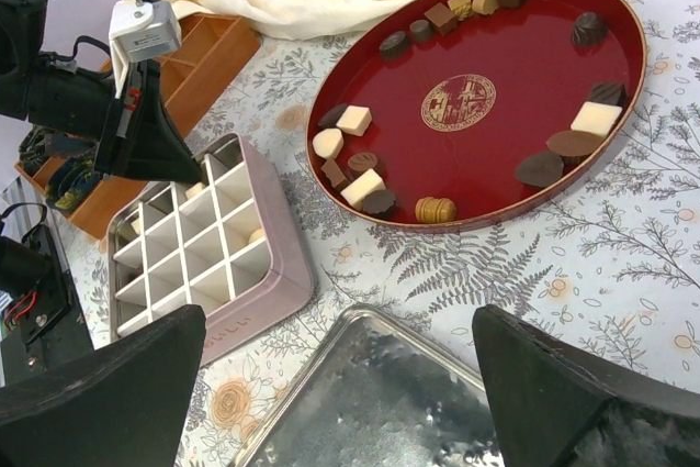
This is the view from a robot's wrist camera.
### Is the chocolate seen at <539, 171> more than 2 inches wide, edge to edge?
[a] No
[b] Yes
a

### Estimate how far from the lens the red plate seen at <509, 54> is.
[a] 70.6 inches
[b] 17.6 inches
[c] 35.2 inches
b

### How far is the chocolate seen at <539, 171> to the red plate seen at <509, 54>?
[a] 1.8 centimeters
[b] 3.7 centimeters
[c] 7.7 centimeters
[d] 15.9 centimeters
d

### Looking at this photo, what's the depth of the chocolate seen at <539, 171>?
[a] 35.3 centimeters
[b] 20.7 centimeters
a

